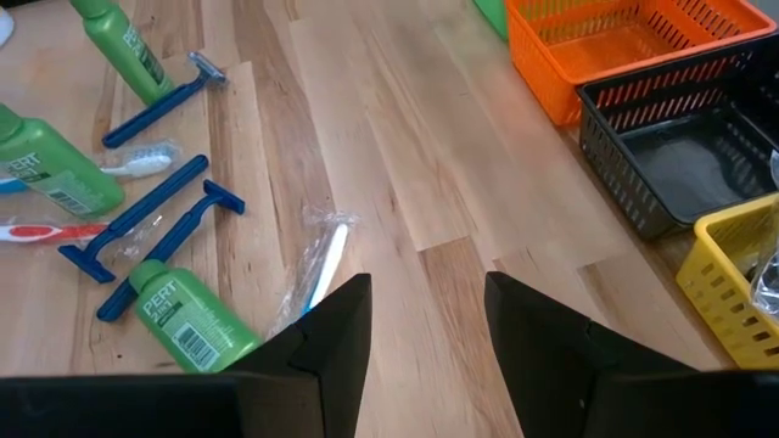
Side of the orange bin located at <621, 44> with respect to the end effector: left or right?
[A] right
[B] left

A

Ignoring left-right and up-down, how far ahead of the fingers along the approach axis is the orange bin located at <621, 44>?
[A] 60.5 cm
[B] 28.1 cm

B

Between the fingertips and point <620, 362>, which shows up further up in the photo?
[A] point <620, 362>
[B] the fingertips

B

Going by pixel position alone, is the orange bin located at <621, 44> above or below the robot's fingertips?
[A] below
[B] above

B

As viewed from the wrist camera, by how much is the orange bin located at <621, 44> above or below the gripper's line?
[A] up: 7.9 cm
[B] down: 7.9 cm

A

